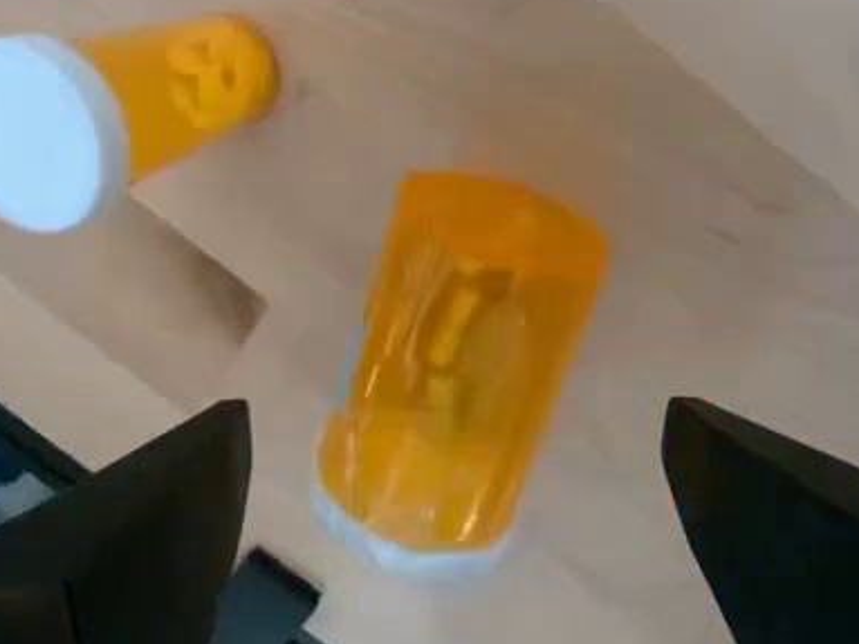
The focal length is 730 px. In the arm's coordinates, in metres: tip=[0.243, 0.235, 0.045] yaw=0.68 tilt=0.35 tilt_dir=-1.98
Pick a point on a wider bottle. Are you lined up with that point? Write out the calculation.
Wider bottle: pixel (460, 369)
Spot straight below the gripper: (478, 361)
Error right in the image ~ -0.003 m
Error up in the image ~ -0.002 m
Image right, in the arm's axes = (cos(yaw), sin(yaw)) = (cos(0.68), sin(0.68)) = (0.778, 0.629)
Image up, in the arm's axes = (-sin(yaw), cos(yaw)) = (-0.629, 0.778)
Move = error right * image right + error up * image up = -0.003 * (0.778, 0.629) + (-0.002) * (-0.629, 0.778) = (-0.001, -0.003) m
Target = tip + move = (0.243, 0.235) + (-0.001, -0.003) = (0.242, 0.232) m
Distance to move = sqrt((-0.001)**2 + (-0.003)**2) = 0.003 m
Lined up (within 0.02 m)? 0.003 < 0.02, so yes
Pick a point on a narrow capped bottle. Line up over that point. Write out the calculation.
Narrow capped bottle: pixel (93, 108)
Spot straight below the gripper: (478, 361)
Error right in the image ~ -0.048 m
Error up in the image ~ 0.045 m
Image right, in the arm's axes = (cos(yaw), sin(yaw)) = (cos(0.68), sin(0.68)) = (0.778, 0.629)
Image up, in the arm's axes = (-sin(yaw), cos(yaw)) = (-0.629, 0.778)
Move = error right * image right + error up * image up = -0.048 * (0.778, 0.629) + 0.045 * (-0.629, 0.778) = (-0.066, 0.005) m
Target = tip + move = (0.243, 0.235) + (-0.066, 0.005) = (0.177, 0.240) m
Distance to move = sqrt((-0.066)**2 + 0.005**2) = 0.066 m
Lined up already (within 0.02 m)? 0.066 >= 0.02, so no
